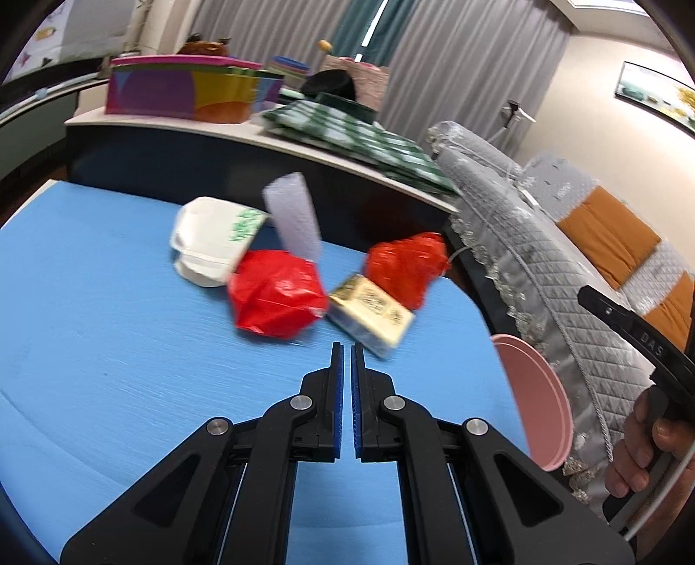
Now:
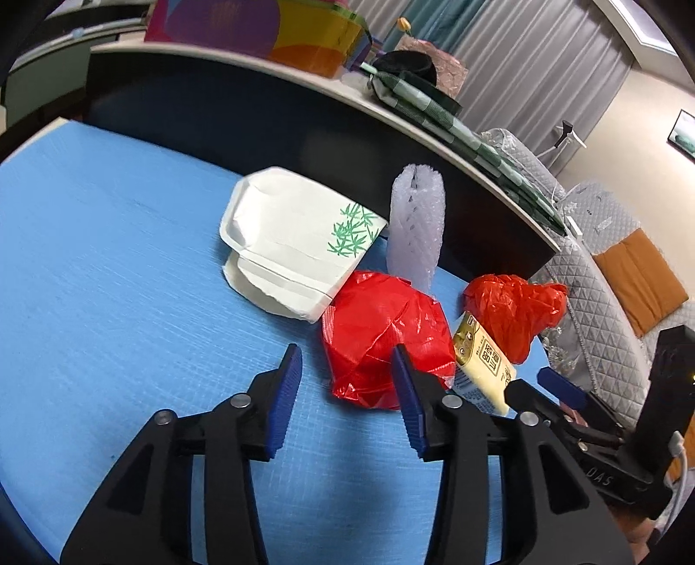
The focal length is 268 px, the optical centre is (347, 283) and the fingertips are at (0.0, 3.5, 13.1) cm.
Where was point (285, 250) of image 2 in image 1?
[207, 245]
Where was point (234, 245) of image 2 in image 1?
[179, 248]
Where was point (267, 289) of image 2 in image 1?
[197, 269]
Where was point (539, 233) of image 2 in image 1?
[422, 199]
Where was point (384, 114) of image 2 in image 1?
[269, 143]
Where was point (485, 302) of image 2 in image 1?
[371, 262]
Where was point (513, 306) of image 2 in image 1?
[395, 261]
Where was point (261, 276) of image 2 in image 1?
[194, 262]
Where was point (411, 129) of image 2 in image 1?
[289, 148]
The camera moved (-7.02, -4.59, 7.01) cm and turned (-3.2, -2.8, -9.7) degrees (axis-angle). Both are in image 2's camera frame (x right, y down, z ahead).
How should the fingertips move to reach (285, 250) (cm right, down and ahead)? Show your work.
Match in image 1: (207, 245)
Lens distortion: too large to triangulate
Estimated depth ≈ 13.9 cm
Right of the camera = (x − centre x) × depth / focal length = (285 − 347) × 13.9 / 268 = -3.2 cm
Down from the camera = (y − centre y) × depth / focal length = (250 − 283) × 13.9 / 268 = -1.7 cm
From the fingertips = (right, down, depth) − fingertips = (-3.2, -1.7, 13.9) − (0.0, 3.5, 13.1) = (-3.2, -5.2, 0.8) cm
Would the fingertips close on that exact spot? no
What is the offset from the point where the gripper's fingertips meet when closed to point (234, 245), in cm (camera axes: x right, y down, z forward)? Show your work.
Match in image 1: (179, 248)
Lens distortion: too large to triangulate
Estimated depth ≈ 13.9 cm
Right of the camera ≈ -6.3 cm
Down from the camera ≈ -2.1 cm
From the fingertips = (right, down, depth) − fingertips = (-6.3, -2.1, 13.9) − (0.0, 3.5, 13.1) = (-6.3, -5.6, 0.8) cm
Would the fingertips close on that exact spot? no
